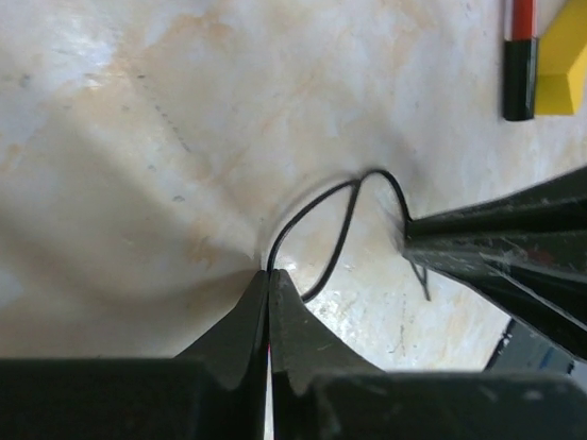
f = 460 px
(1) The spot at (199,352) — depth?
Solution: 8.2cm
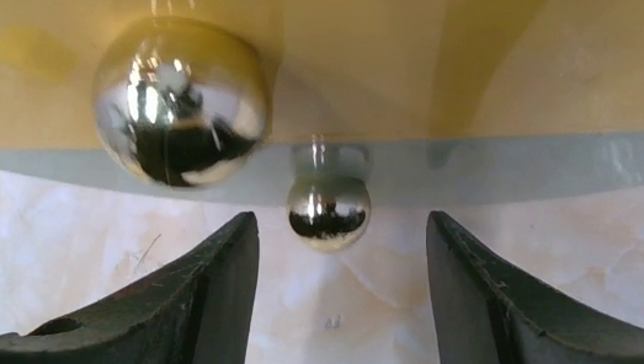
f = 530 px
(2) The spot at (64,182) — depth?
Solution: 24.4cm
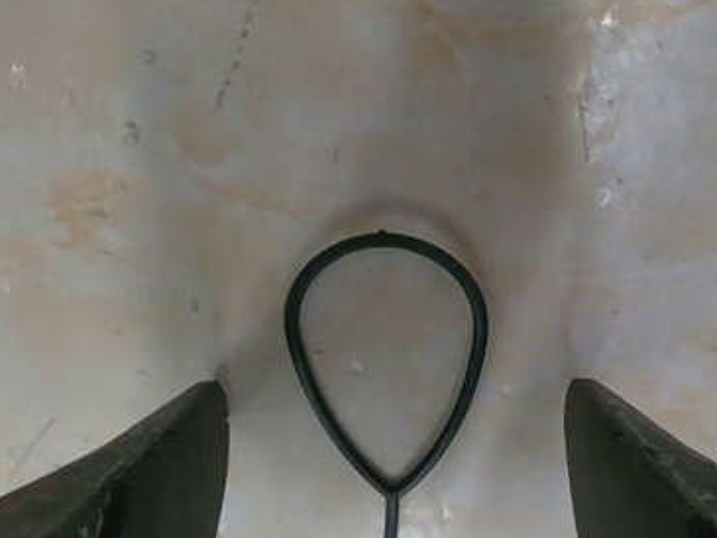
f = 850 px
(3) The spot at (63,108) — depth?
Solution: 13.2cm
